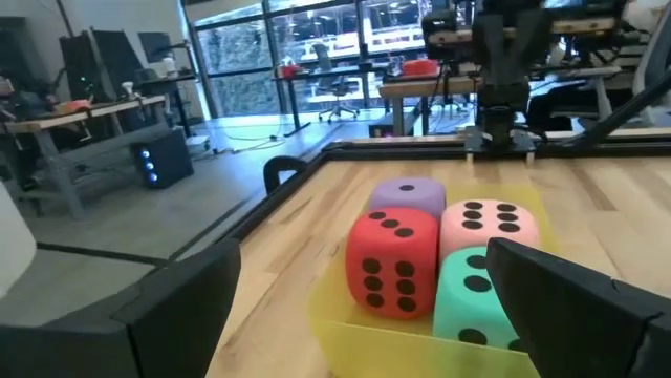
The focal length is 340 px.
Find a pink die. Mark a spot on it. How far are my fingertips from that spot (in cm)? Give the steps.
Where the fingertips would meet: pixel (369, 252), depth ≈ 11.0 cm
Pink die: pixel (478, 219), depth ≈ 30.2 cm
Ahead = object depth − fingertip depth = 30.2 − 11.0 = 19.2 cm
Right of the fingertips ≈ 11.5 cm
Down from the fingertips ≈ 0.5 cm
Straight-line distance = √(ahead² + right² + down²) = √(19.2² + 11.5² + 0.5²) = 22.4 cm
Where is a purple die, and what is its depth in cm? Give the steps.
Position in the image: (406, 192)
Edge pixels: (375, 190), (445, 201)
Size in the image = √((445 − 375)² + (201 − 190)²) = 71 px
Actual size ≈ 7.8 cm
Distance from the camera = focal length × actual size ÷ size in the image = 340 × 7.8 ÷ 71 = 37.4 cm
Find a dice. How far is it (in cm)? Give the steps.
Position in the image: (392, 239)
Edge pixels: (389, 317), (393, 208)
Size in the image = √((393 − 389)² + (317 − 208)²) = 109 px
Actual size ≈ 10.2 cm
Distance from the camera = focal length × actual size ÷ size in the image = 340 × 10.2 ÷ 109 = 31.8 cm
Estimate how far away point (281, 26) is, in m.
4.704
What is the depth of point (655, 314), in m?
0.061
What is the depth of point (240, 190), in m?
3.128
